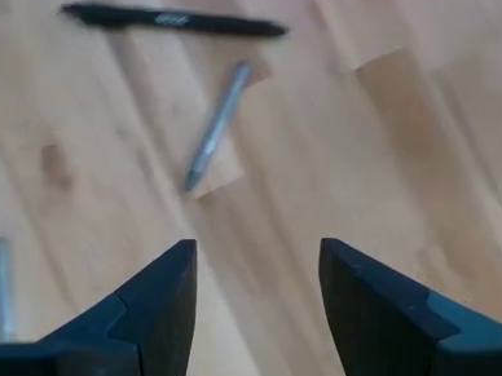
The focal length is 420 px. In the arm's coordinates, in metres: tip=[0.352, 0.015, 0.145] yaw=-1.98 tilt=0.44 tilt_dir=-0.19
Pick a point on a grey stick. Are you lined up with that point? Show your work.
Grey stick: at (216, 128)
Where the gripper would land: (267, 230)
Error right in the picture: about -0.031 m
Error up in the picture: about 0.064 m
Picture right, in the arm's axes = (cos(yaw), sin(yaw)) = (cos(-1.98), sin(-1.98)) = (-0.398, -0.917)
Picture up, in the arm's axes = (-sin(yaw), cos(yaw)) = (0.917, -0.398)
Move = error right * picture right + error up * picture up = -0.031 * (-0.398, -0.917) + 0.064 * (0.917, -0.398) = (0.071, 0.003) m
Target = tip + move = (0.352, 0.015) + (0.071, 0.003) = (0.423, 0.018) m
Distance to move = sqrt(0.071^2 + 0.003^2) = 0.071 m
Lined up (within 0.02 m)? 0.071 >= 0.02, so no
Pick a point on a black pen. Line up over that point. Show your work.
Black pen: at (174, 20)
Where the gripper would land: (267, 230)
Error right in the picture: about -0.058 m
Error up in the picture: about 0.133 m
Picture right, in the arm's axes = (cos(yaw), sin(yaw)) = (cos(-1.98), sin(-1.98)) = (-0.398, -0.917)
Picture up, in the arm's axes = (-sin(yaw), cos(yaw)) = (0.917, -0.398)
Move = error right * picture right + error up * picture up = -0.058 * (-0.398, -0.917) + 0.133 * (0.917, -0.398) = (0.145, 0.000) m
Target = tip + move = (0.352, 0.015) + (0.145, 0.000) = (0.497, 0.015) m
Distance to move = sqrt(0.145^2 + 0.000^2) = 0.145 m
Already lined up (within 0.02 m)? 0.145 >= 0.02, so no
